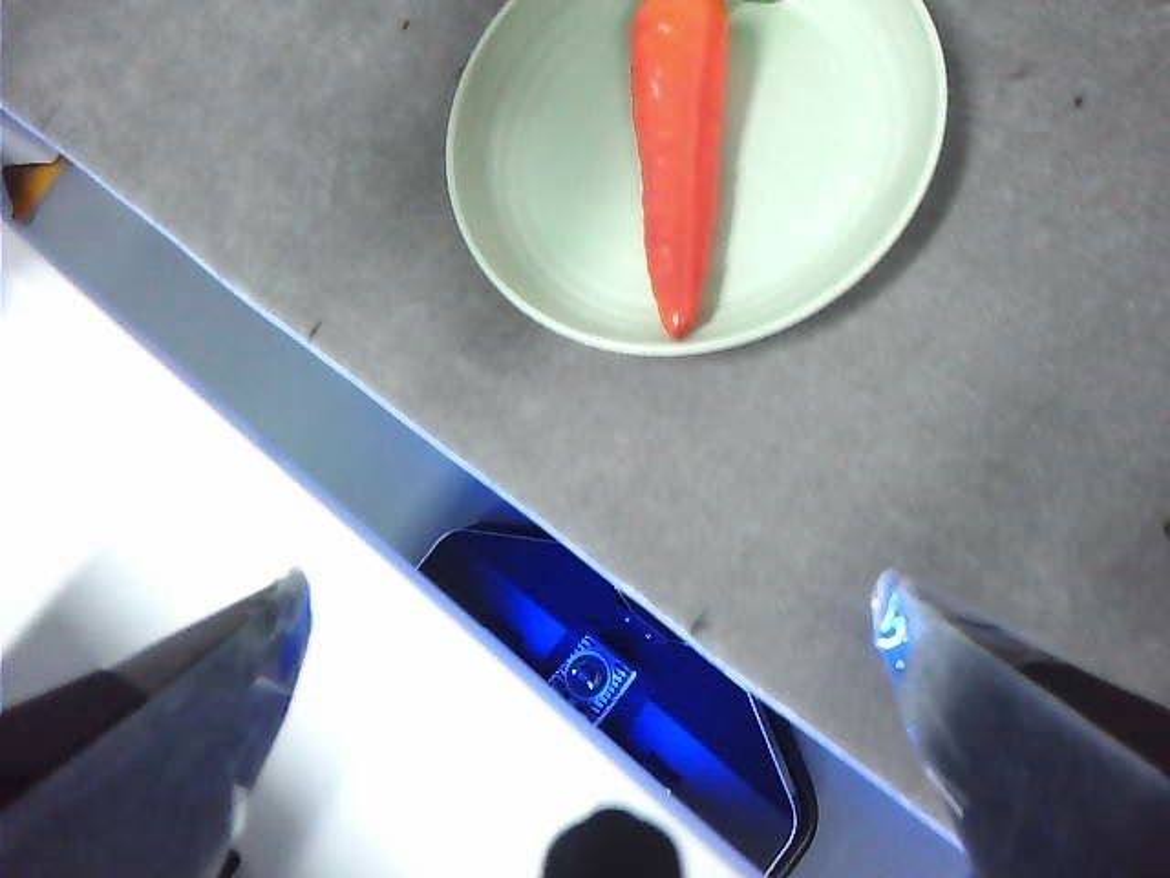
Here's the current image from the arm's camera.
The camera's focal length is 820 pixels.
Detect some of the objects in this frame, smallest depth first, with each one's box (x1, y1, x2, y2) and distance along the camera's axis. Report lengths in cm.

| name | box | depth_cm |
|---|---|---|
| red chili pepper | [631, 0, 729, 338] | 33.0 |
| light green bowl | [446, 0, 947, 355] | 33.6 |

